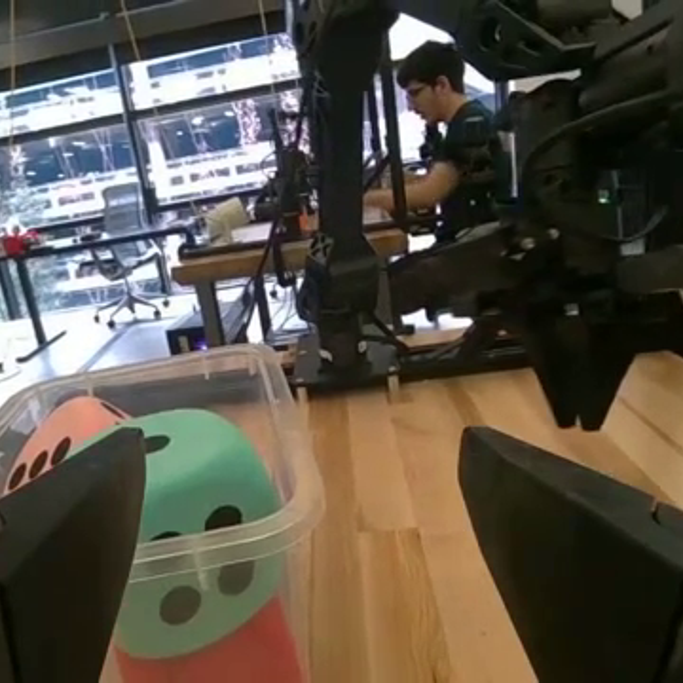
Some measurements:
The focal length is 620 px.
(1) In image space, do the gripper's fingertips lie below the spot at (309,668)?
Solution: No.
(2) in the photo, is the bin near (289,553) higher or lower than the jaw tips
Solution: In the photo, the bin near (289,553) appears lower than the jaw tips.
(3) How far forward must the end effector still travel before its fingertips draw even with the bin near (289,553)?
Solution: To be level with the bin near (289,553), the gripper must still advance 10.2 centimetres.
